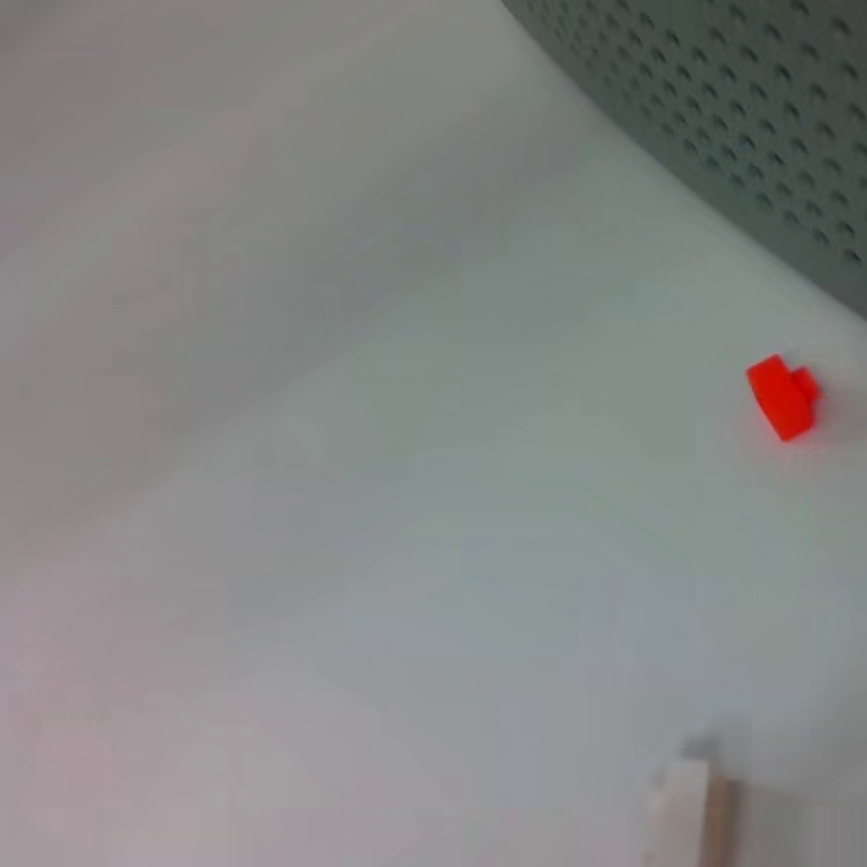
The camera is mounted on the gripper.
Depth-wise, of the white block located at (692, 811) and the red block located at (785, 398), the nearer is the white block.
